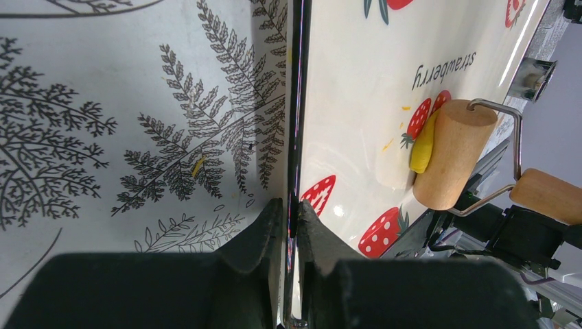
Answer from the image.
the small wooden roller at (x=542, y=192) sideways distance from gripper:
19.3 cm right
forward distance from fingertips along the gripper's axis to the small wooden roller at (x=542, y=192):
4.7 cm
